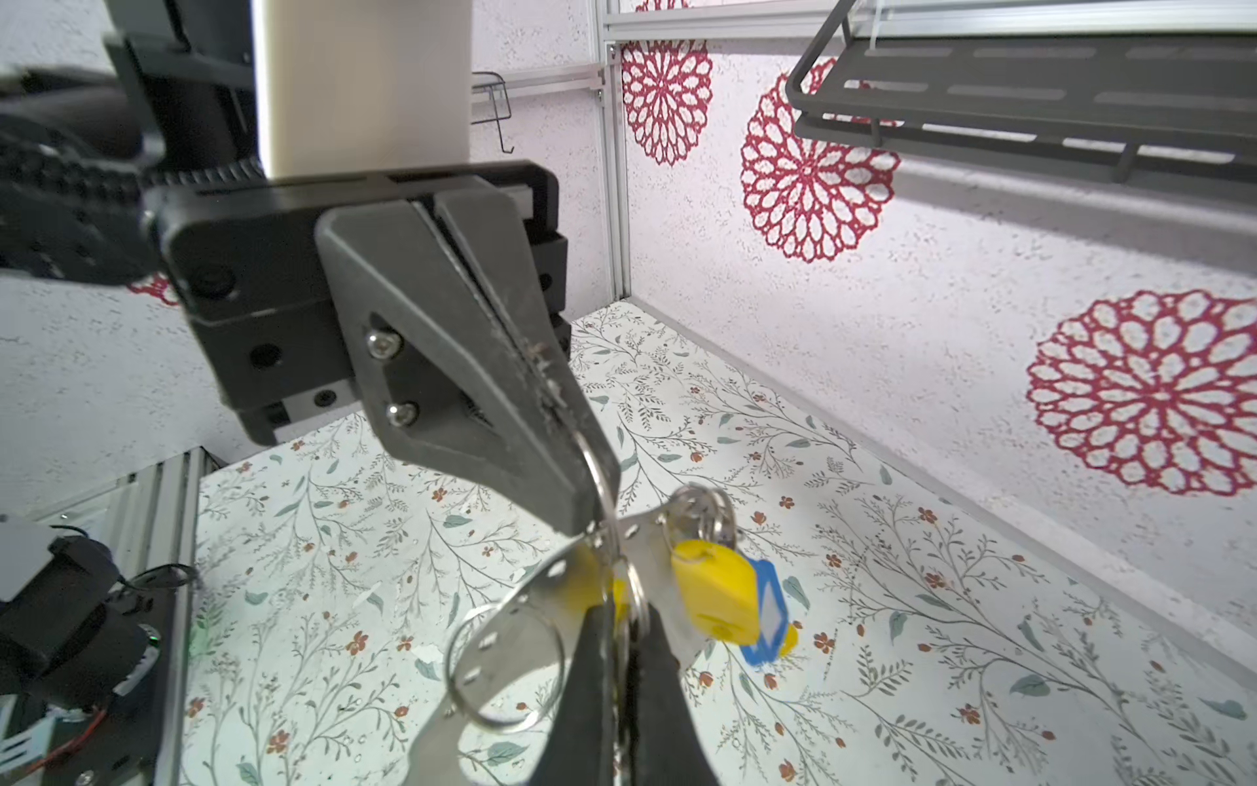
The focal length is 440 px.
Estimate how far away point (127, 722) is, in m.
0.363
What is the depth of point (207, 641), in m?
0.418
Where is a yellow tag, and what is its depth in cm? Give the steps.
Position in the image: (713, 571)
Opposite edges: (681, 595), (757, 590)
Span in the image = sqrt((757 - 681)^2 + (595 - 590)^2) = 76 px
Real span ≈ 1.8 cm
Distance = focal length * real span / span in the image = 440 * 1.8 / 76 = 10.4 cm
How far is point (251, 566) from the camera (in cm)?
47.7
